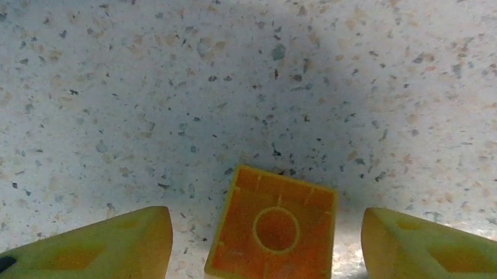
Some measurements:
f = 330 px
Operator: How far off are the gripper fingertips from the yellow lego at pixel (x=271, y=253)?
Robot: 0.8 cm.
